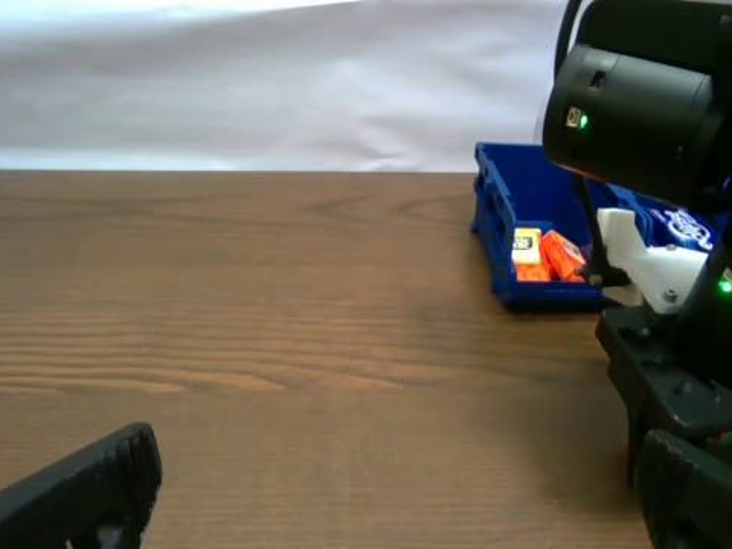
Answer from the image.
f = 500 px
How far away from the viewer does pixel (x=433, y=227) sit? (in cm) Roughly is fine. 50
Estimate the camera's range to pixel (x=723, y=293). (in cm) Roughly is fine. 17
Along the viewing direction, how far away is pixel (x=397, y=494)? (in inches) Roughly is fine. 10
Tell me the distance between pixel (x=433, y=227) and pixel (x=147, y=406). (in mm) 305
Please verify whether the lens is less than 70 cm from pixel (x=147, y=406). Yes
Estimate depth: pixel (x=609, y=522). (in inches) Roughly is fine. 10
